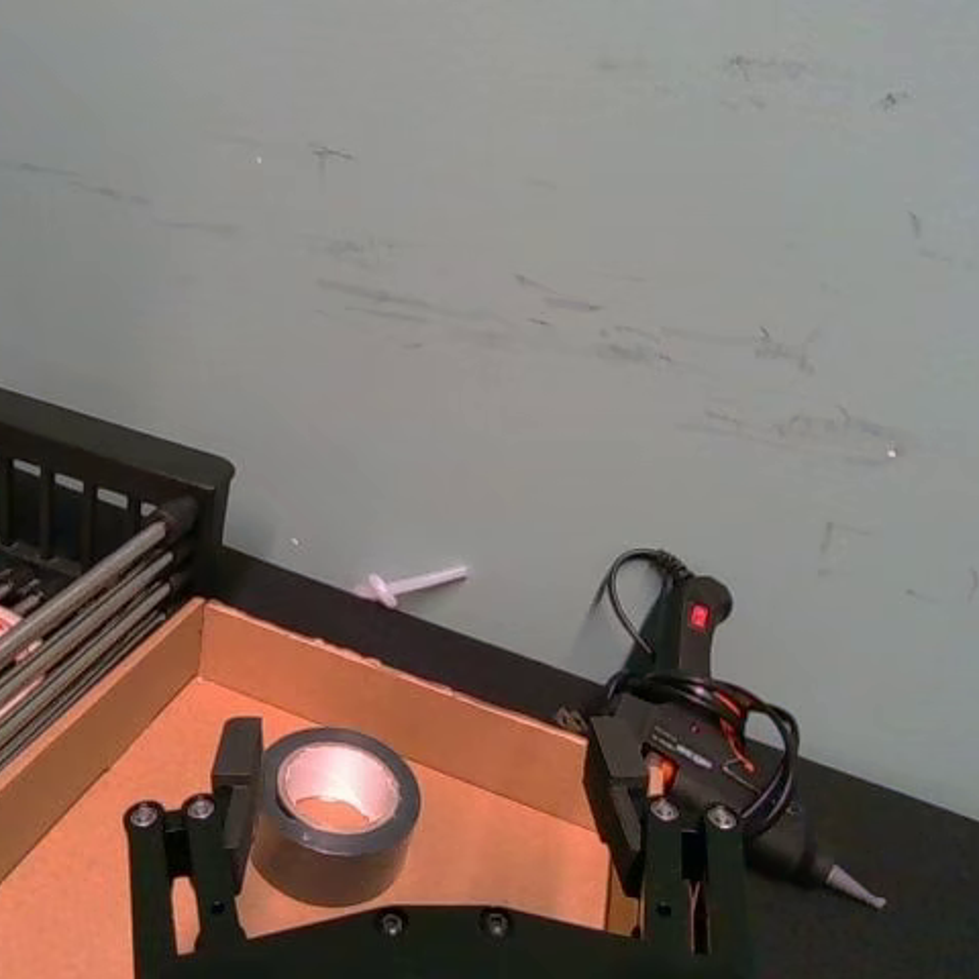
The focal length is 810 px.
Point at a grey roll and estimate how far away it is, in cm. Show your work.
Pixel: (333, 867)
Opposite edges: (328, 906), (347, 730)
Span in the image = √((347 - 328)² + (906 - 730)²) = 177 px
Actual span ≈ 6.2 cm
Distance = focal length × actual span / span in the image = 810 × 6.2 / 177 = 28.4 cm
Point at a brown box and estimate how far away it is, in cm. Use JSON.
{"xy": [15, 888], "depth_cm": 25.2}
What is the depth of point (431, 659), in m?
0.408
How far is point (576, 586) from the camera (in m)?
0.411
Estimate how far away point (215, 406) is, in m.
0.448
